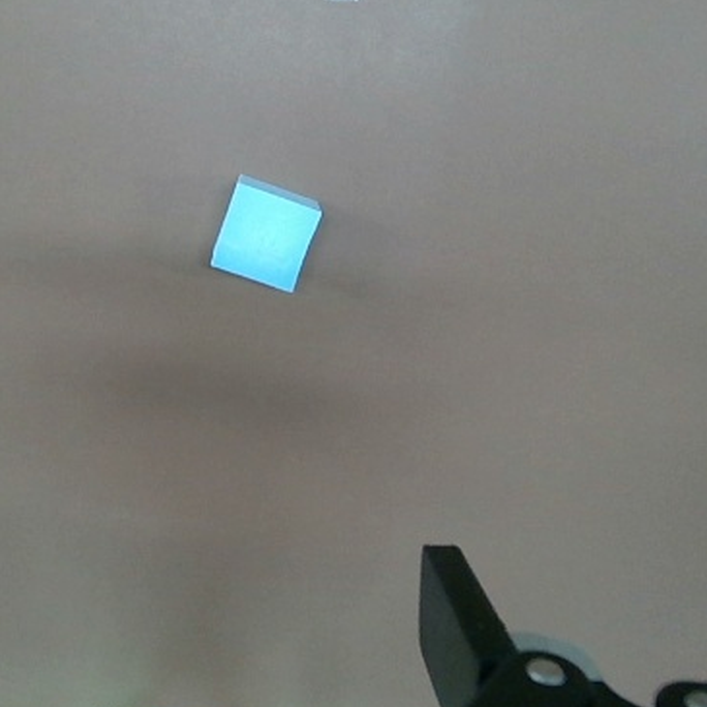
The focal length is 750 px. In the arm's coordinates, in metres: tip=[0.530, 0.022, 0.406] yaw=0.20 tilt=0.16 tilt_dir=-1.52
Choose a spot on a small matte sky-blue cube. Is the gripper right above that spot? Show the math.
Small matte sky-blue cube: at (272, 219)
Where the gripper would land: (246, 234)
Offset right in the picture ~ 0.018 m
Offset up in the picture ~ 0.010 m
Picture right, in the arm's axes = (cos(yaw), sin(yaw)) = (cos(0.20), sin(0.20)) = (0.980, 0.199)
Picture up, in the arm's axes = (-sin(yaw), cos(yaw)) = (-0.199, 0.980)
Move = offset right * picture right + offset up * picture up = 0.018 * (0.980, 0.199) + 0.010 * (-0.199, 0.980) = (0.016, 0.013) m
Target = tip + move = (0.530, 0.022) + (0.016, 0.013) = (0.546, 0.035) m
Distance to move = sqrt(0.016**2 + 0.013**2) = 0.021 m
Lined up (within 0.02 m)? 0.021 >= 0.02, so no
